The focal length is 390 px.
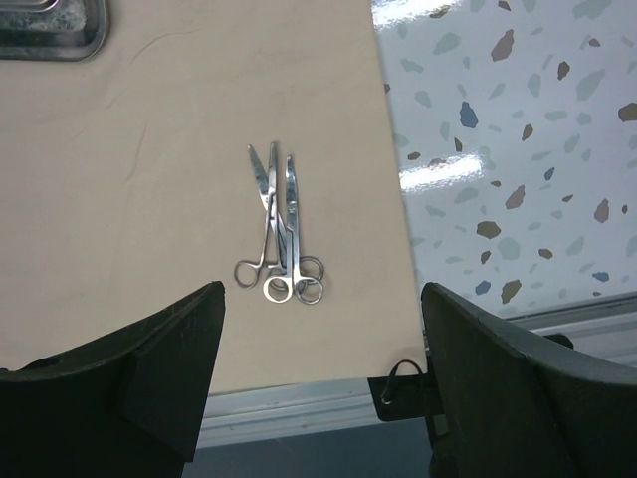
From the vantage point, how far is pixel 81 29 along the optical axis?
298 millimetres

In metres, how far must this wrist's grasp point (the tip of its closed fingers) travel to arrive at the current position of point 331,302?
0.231

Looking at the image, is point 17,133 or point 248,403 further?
point 248,403

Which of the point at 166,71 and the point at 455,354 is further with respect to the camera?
the point at 166,71

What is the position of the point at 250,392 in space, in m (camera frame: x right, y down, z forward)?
(-0.084, 0.162, 0.429)

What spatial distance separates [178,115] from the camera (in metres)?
0.320

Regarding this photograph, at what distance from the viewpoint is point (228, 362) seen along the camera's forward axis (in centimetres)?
41.1

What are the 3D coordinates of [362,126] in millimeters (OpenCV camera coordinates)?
(29, -95, 315)

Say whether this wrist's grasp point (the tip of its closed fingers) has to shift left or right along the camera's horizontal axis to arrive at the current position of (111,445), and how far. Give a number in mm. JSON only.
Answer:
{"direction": "left", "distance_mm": 38}

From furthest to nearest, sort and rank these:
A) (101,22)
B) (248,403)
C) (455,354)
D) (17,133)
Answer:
(248,403) > (17,133) > (101,22) > (455,354)

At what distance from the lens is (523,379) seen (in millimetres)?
72

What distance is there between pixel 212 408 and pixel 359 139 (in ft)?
1.103

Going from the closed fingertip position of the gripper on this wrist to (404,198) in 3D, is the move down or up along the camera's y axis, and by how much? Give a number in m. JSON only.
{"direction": "up", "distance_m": 0.058}

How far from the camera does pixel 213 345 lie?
0.433 feet

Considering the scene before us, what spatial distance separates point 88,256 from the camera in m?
0.376

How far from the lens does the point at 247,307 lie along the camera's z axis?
0.385 m

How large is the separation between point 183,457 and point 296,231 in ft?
0.832

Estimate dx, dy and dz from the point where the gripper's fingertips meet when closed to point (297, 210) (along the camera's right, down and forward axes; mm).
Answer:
(-24, -48, 195)

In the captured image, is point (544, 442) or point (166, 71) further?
point (166, 71)

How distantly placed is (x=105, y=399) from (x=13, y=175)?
1.255 ft

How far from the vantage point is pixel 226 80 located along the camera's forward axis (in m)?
0.308

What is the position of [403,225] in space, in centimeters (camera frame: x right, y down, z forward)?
(6.8, -1.7, 34.4)

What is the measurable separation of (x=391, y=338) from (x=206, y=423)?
0.242m

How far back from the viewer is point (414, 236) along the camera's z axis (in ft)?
1.150

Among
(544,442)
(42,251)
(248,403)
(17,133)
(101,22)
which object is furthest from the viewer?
(248,403)

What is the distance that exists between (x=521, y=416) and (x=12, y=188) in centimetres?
43.7

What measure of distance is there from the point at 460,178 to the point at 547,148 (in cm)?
7.2
